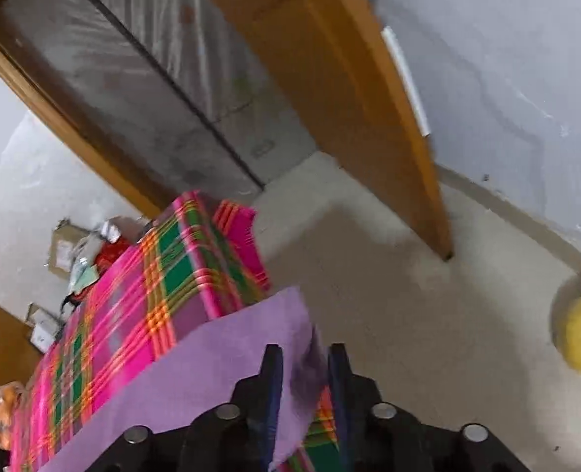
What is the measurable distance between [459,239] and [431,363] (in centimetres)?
43.0

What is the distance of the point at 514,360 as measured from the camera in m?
0.55

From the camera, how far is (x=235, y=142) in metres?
1.51

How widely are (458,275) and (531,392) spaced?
42.1cm

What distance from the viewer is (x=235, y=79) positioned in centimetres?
135.0

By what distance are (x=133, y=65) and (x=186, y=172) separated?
0.63m

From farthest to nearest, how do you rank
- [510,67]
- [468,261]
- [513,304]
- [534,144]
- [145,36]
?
[145,36] → [468,261] → [513,304] → [534,144] → [510,67]

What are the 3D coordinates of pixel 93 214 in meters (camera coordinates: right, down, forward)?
(-0.923, -0.130, 1.203)

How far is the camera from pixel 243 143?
1.53 metres

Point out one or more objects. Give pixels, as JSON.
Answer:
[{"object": "open wooden door", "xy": [357, 91]}]

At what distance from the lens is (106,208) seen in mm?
1222

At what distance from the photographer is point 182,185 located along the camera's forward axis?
1.48 metres

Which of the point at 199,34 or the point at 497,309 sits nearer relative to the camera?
the point at 497,309

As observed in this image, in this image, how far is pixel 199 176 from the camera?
1499 millimetres

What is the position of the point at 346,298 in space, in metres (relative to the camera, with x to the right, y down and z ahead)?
(0.188, 0.205, 0.982)

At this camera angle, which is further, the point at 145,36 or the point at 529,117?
the point at 145,36

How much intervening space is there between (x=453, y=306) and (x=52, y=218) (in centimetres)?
166.8

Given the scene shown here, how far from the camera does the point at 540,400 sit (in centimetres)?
44.6
